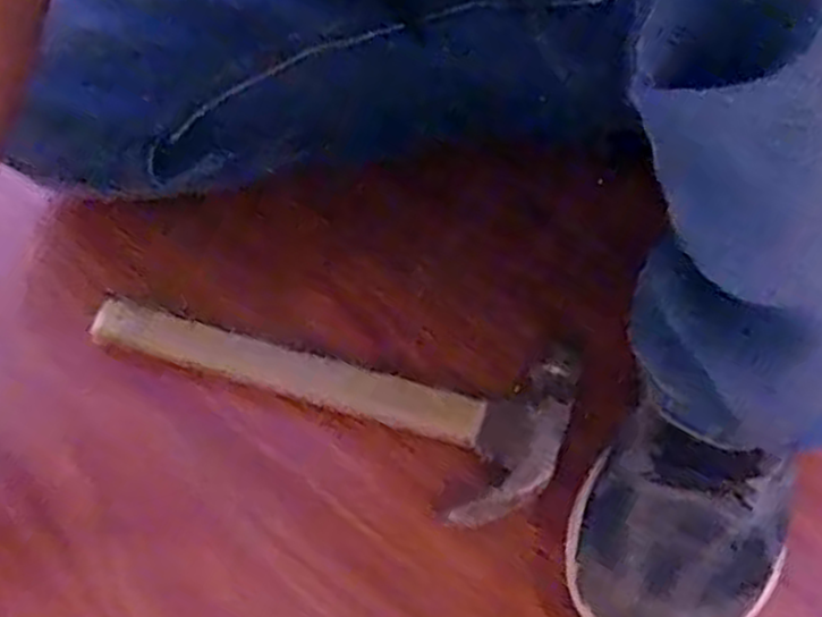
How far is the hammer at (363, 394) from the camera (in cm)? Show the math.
Edges: (90, 336), (578, 388)
True span across the line of sight ≈ 29.3 cm
Apparent span = √((578 - 90)² + (388 - 336)²) = 491 px
Focal length ≈ 900 px
Depth = focal length × true span / apparent span = 900 × 29.3 / 491 = 53.7 cm
